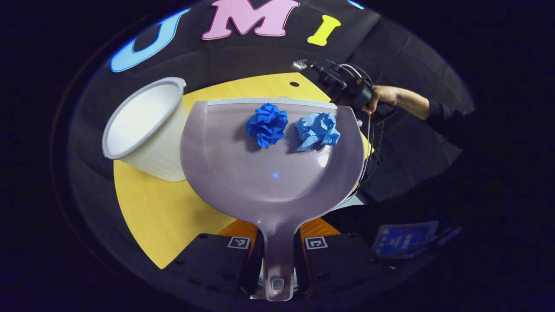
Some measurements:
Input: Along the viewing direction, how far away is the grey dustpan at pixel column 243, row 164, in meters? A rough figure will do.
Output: 0.16
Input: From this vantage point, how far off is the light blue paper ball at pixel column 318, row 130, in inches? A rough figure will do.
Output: 6
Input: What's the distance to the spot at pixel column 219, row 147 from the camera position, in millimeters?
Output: 156
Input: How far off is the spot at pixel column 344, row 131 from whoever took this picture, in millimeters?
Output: 162
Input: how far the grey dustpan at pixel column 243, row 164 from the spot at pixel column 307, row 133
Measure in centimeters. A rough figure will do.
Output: 9
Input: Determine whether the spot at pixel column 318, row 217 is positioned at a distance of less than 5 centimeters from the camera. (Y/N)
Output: N
